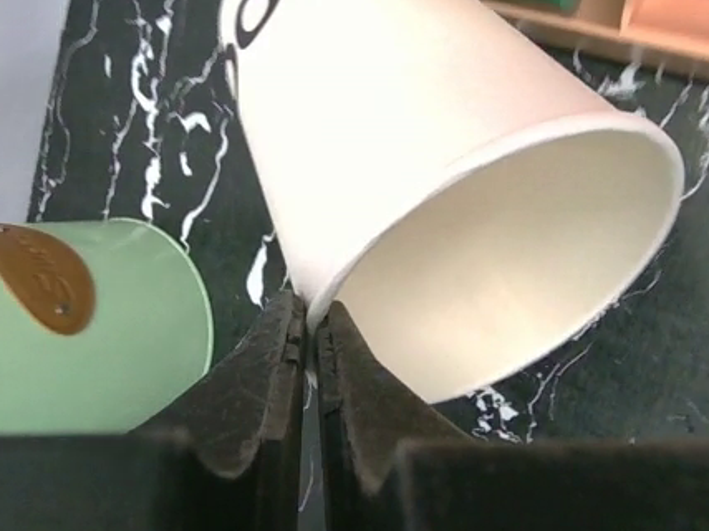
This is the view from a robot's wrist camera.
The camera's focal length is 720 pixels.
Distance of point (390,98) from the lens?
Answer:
13.1 centimetres from the camera.
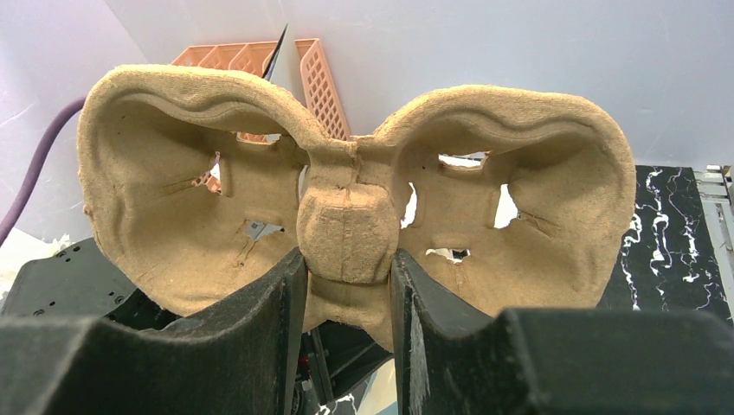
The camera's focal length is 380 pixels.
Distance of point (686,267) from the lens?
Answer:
55.6 centimetres from the camera.
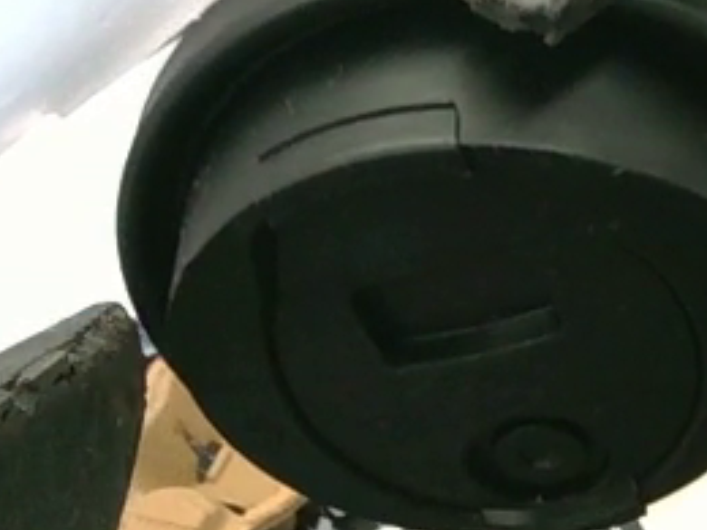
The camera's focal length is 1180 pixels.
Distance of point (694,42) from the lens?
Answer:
11.3 centimetres from the camera.
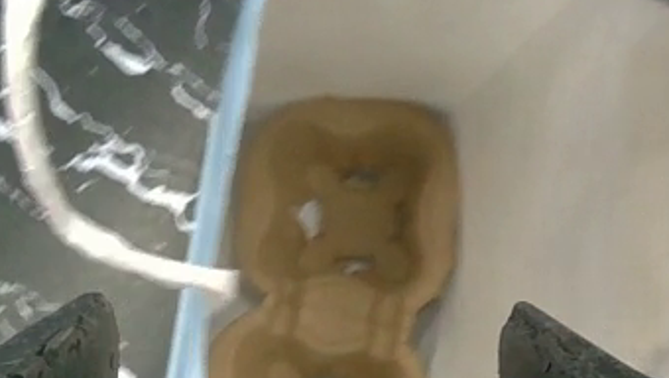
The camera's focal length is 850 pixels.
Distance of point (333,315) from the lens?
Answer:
39.9 centimetres from the camera.
